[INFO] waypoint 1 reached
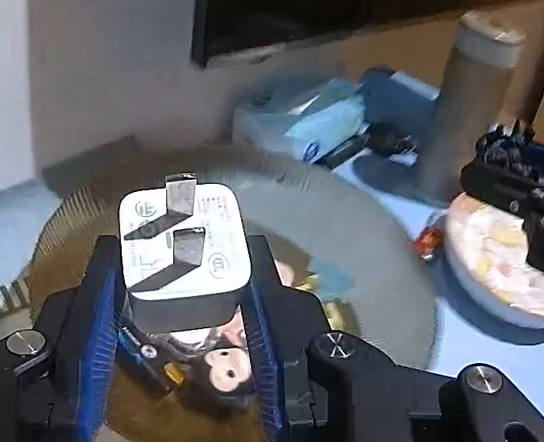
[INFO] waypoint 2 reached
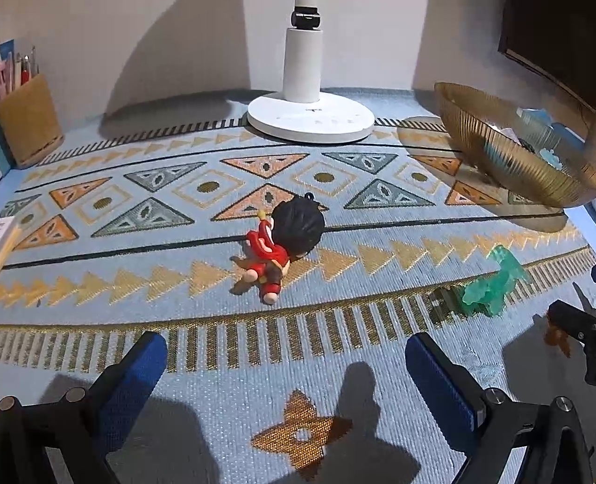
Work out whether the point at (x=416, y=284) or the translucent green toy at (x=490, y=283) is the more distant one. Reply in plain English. My answer is the point at (x=416, y=284).
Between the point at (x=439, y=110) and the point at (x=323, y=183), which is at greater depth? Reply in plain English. The point at (x=439, y=110) is deeper.
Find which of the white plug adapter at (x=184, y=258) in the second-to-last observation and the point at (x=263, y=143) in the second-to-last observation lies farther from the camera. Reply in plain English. I'd go with the point at (x=263, y=143) in the second-to-last observation.
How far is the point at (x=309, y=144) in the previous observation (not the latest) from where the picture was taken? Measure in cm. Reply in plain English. That's 50 cm.
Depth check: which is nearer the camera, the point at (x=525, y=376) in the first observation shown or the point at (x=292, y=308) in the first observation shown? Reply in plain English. The point at (x=292, y=308) in the first observation shown is nearer the lens.
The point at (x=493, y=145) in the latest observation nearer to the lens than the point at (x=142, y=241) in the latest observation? no
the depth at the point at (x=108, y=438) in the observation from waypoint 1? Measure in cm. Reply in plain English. Roughly 28 cm from the viewpoint.
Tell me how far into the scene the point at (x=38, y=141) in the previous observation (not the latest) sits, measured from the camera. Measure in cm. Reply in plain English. Around 39 cm.
